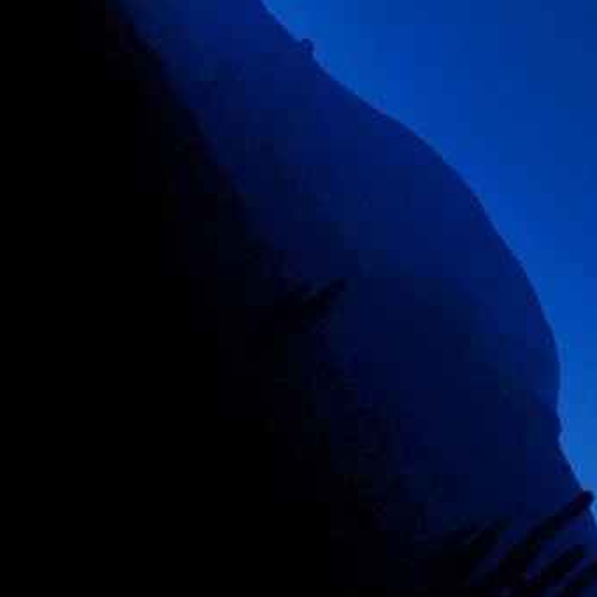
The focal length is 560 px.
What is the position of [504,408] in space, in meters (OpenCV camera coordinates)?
(19.08, 9.90, 56.55)

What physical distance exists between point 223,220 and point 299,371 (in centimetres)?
801

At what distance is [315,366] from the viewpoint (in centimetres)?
2914

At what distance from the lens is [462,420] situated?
51.0 metres

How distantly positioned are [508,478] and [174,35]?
55556 mm

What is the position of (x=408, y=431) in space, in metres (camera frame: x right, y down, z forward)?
(8.28, 9.93, 46.05)

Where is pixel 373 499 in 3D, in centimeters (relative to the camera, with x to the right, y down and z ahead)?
(318, 870, 2669)

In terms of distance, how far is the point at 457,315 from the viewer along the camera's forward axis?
6201 centimetres

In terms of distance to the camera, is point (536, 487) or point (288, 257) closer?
point (288, 257)

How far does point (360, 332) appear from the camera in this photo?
51.5 m

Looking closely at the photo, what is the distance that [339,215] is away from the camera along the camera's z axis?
67946 mm

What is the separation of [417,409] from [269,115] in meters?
39.1

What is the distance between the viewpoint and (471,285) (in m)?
80.8

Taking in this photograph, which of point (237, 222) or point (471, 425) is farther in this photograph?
point (471, 425)

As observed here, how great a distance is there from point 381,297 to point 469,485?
1879cm

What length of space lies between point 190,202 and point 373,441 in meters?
16.6

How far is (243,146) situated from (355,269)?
17.3 m

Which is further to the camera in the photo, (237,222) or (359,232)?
(359,232)

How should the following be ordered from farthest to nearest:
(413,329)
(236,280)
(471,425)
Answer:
(413,329) > (471,425) > (236,280)

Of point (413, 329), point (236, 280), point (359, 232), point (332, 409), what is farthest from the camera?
point (359, 232)

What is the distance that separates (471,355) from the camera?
58813mm

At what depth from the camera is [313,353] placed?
96.9 ft

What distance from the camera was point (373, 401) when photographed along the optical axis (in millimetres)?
44788
